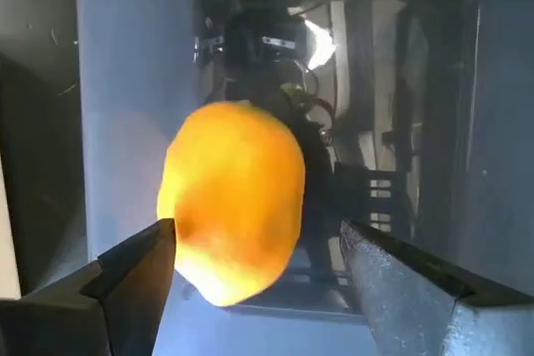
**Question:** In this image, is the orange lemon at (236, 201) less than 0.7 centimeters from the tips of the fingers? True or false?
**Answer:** false

